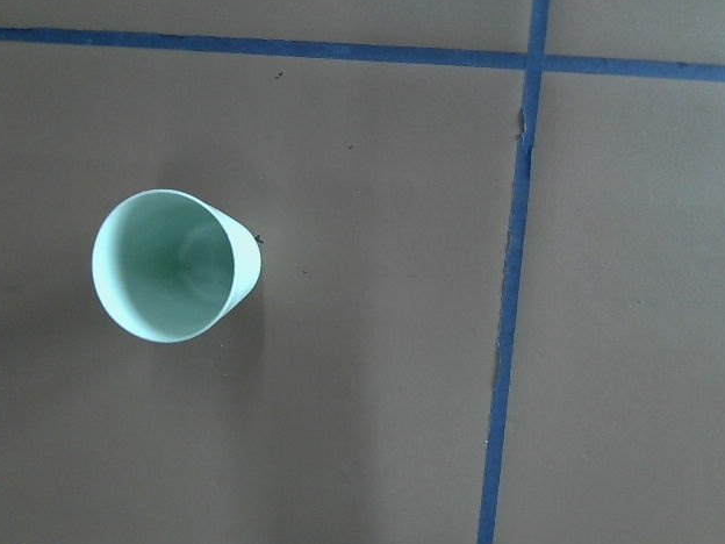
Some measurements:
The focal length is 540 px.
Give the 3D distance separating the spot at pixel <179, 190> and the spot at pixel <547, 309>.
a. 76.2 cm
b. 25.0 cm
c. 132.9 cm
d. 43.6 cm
b
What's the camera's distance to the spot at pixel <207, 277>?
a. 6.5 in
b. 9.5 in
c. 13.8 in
c
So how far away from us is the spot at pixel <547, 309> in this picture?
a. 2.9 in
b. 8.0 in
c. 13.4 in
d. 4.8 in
c
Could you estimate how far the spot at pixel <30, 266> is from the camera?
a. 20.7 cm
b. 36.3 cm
b
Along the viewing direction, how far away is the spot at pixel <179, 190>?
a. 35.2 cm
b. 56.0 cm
a
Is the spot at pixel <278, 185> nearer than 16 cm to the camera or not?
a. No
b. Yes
a
